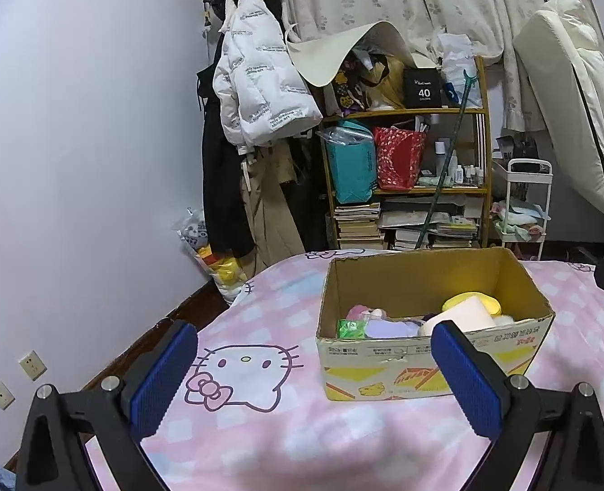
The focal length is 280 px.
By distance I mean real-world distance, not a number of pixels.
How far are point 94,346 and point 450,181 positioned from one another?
1.552 meters

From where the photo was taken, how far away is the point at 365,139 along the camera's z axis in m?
0.992

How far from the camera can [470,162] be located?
1.087m

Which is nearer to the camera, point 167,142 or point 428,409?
point 428,409

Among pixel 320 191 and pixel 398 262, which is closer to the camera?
pixel 398 262

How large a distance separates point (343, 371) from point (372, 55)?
1121mm

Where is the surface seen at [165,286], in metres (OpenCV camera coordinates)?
(-0.600, 0.181, 1.110)

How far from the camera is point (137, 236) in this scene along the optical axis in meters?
0.978

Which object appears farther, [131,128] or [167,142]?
[167,142]

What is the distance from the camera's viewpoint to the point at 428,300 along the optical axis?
35.7cm

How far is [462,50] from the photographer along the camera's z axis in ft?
2.438

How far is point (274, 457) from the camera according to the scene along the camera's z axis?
0.732ft

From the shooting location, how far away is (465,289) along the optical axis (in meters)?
0.338

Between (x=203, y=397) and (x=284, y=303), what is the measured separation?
0.732 feet

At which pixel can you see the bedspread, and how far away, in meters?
(318, 458), 0.217 meters

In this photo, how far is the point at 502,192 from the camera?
36.71 inches

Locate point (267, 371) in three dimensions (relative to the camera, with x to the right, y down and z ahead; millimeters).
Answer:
(-47, 167, 342)

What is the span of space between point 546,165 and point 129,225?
5.136 feet
